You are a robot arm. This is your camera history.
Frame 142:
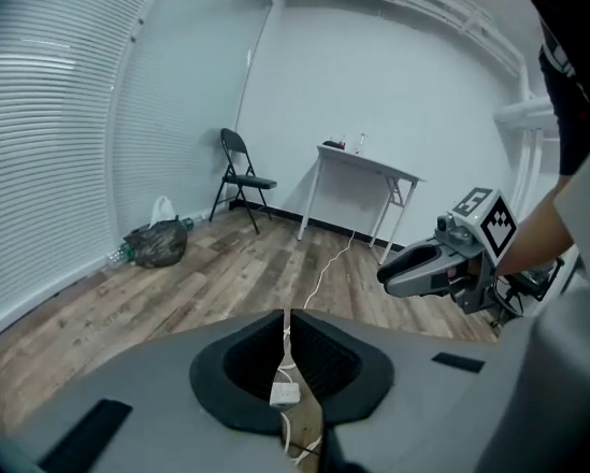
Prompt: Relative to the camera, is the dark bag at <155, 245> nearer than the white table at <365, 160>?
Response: Yes

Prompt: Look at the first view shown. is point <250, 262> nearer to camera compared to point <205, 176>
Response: Yes

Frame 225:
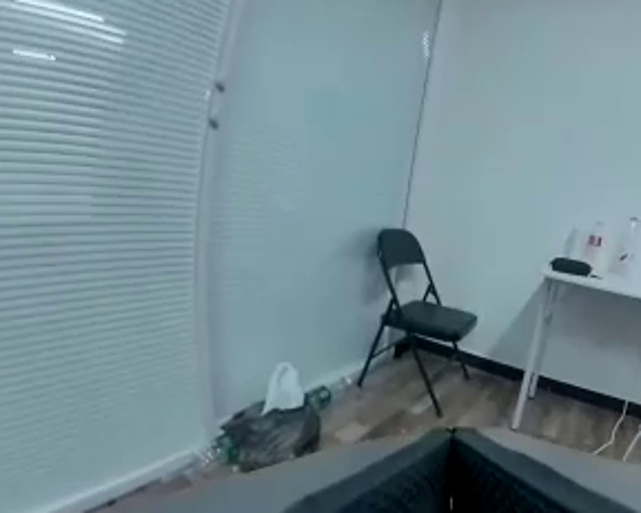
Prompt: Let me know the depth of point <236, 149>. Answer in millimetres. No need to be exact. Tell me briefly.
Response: 1108 mm.

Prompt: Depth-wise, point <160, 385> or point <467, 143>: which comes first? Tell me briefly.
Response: Point <160, 385>, I think.

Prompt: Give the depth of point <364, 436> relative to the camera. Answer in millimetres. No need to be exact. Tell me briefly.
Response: Maybe 1286 mm.

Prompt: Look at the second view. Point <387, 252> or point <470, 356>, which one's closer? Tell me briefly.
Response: Looks like point <387, 252>.

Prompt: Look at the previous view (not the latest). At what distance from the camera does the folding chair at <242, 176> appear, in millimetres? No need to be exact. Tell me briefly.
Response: 1290 mm from the camera.

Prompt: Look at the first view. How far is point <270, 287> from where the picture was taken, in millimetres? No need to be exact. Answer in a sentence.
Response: Point <270, 287> sits about 789 mm away.

